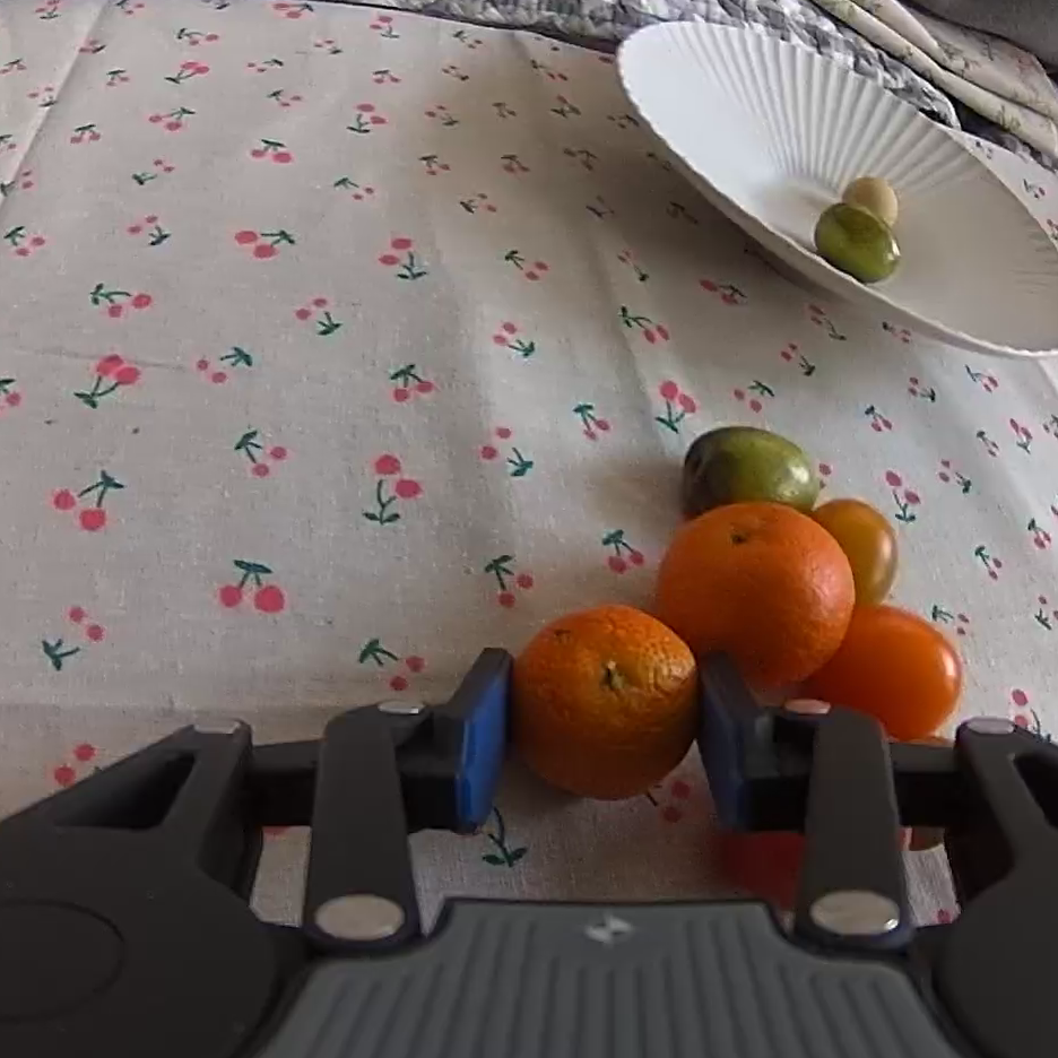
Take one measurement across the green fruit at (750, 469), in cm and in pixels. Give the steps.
Actual size ≈ 3.5 cm
Endpoints: (683, 473), (814, 466)
Size in the image = √((814 − 683)² + (473 − 466)²) = 131 px
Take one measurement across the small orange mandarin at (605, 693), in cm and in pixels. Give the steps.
Actual size ≈ 3.4 cm
Endpoints: (605, 606), (605, 799)
Size in the image = 799 − 606 = 193 px
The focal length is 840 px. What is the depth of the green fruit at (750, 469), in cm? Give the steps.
Depth = focal length × actual size / size in the image = 840 × 3.5 / 131 = 22.4 cm
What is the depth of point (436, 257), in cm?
24.6
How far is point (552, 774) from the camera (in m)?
0.139
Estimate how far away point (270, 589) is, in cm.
16.9
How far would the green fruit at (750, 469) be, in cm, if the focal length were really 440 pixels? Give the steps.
Depth = focal length × actual size / size in the image = 440 × 3.5 / 131 = 11.8 cm
